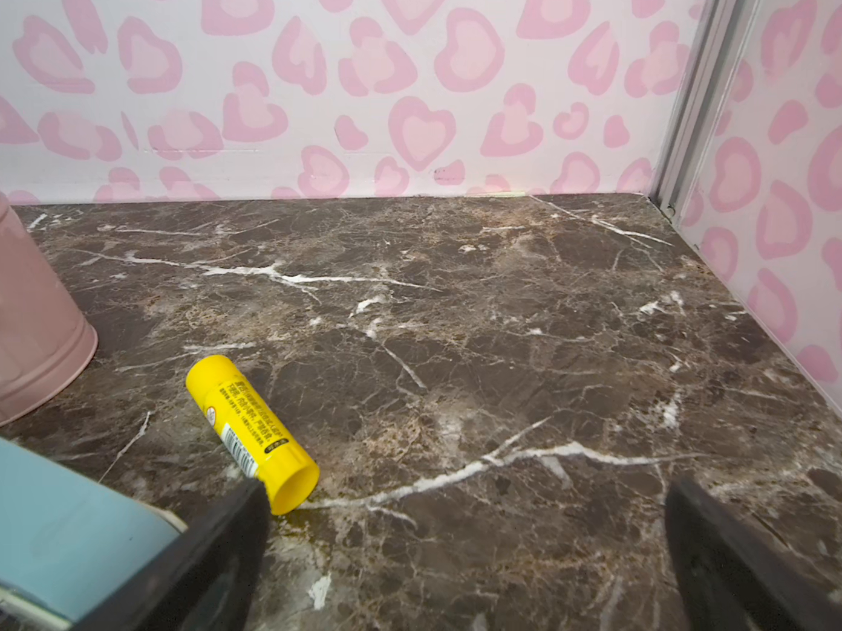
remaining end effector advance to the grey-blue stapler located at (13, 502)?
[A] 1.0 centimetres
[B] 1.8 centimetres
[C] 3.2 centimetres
[C]
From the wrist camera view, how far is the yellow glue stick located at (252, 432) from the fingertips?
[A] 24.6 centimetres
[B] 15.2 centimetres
[B]
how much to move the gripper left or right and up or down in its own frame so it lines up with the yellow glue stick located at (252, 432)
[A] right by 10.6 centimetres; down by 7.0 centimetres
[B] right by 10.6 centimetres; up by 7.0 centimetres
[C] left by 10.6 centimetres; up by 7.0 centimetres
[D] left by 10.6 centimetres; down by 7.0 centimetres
[D]
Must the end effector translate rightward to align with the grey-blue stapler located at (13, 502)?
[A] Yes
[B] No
[B]
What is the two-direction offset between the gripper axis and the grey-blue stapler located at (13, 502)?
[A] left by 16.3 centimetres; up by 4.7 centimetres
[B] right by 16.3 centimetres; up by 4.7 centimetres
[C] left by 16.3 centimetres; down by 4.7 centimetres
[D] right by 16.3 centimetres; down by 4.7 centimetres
[C]
